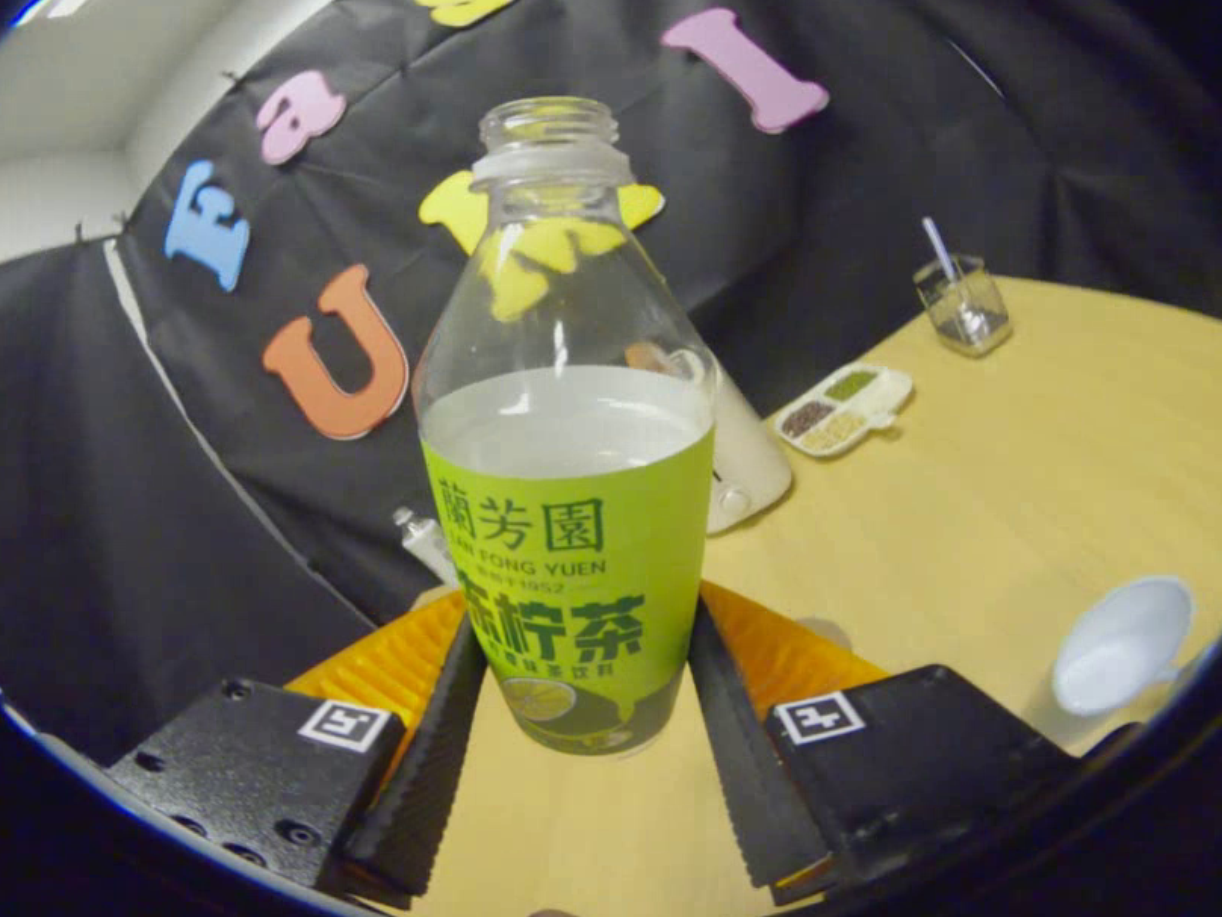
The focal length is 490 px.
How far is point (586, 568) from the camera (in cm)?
8.4
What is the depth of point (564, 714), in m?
0.102
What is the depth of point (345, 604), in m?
0.872
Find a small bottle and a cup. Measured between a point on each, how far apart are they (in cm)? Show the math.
Small bottle: pixel (563, 428), depth ≈ 8.2 cm
Cup: pixel (967, 310), depth ≈ 42.4 cm
Gap across the image ≈ 45.4 cm
Depth gap = 42.4 - 8.2 = 34.2 cm
Total distance = √(gap across the image² + depth gap²) = √(45.4² + 34.2²) = 56.8 cm
